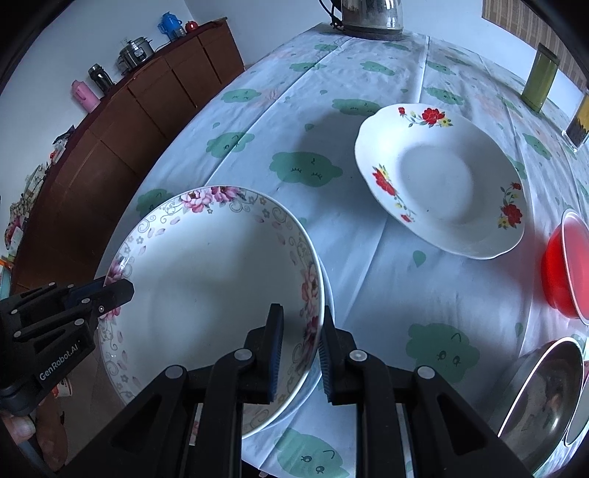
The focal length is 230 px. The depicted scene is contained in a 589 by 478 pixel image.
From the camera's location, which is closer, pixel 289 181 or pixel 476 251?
pixel 476 251

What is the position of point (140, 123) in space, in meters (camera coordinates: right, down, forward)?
(-1.187, -0.984, 1.197)

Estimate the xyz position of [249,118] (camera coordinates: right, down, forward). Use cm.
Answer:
(-6.2, -17.5, 25.3)

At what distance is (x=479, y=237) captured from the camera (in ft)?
0.46

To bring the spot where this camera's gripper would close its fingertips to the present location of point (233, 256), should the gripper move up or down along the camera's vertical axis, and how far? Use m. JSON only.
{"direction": "up", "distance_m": 0.034}

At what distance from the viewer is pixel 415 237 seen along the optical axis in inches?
6.49

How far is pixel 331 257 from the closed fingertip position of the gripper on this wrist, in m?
0.06

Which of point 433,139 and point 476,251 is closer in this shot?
point 476,251

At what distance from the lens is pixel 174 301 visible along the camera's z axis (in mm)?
154

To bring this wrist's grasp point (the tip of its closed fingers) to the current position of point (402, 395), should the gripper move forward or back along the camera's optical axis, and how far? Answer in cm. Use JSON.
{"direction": "back", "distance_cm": 6.7}

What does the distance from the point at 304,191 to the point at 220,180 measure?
0.09m

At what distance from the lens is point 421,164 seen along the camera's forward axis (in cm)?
18.6

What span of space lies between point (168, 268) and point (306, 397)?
144mm

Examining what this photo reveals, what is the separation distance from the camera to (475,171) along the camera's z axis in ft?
0.56

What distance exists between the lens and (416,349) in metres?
0.14

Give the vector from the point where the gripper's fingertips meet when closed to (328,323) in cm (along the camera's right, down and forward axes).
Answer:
(1.3, -0.5, -3.1)

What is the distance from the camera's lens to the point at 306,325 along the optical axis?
0.368 feet

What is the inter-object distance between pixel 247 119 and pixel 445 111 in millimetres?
244

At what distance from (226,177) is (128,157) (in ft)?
5.60

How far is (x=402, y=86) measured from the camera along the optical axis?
0.24 meters

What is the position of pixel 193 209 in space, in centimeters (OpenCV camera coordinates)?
(-8.0, -3.4, 16.2)

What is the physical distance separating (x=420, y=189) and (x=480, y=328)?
0.13 metres

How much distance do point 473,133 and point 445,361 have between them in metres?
0.23

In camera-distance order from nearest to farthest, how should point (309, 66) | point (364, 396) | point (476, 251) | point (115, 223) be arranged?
point (364, 396) < point (476, 251) < point (309, 66) < point (115, 223)

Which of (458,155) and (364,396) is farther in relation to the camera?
(458,155)

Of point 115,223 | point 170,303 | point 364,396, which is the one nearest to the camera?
point 364,396

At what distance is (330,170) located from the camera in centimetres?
20.0
